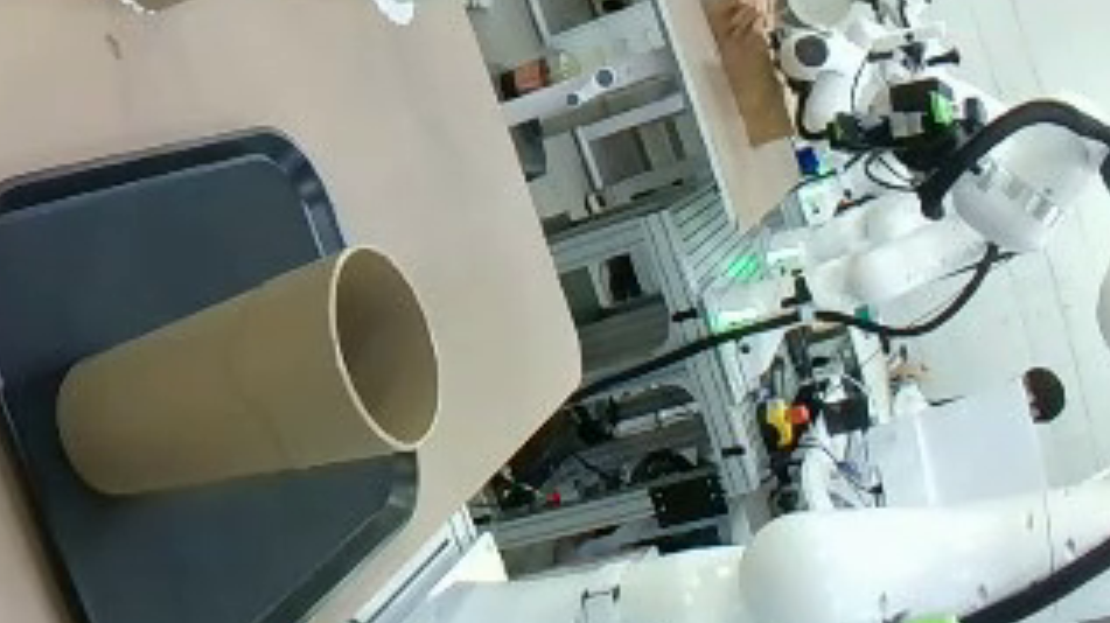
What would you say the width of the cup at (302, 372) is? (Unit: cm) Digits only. 7.4
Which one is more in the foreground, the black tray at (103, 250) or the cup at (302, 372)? cup
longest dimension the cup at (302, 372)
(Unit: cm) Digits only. 17.2
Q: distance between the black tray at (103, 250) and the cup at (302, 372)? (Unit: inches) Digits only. 7.2
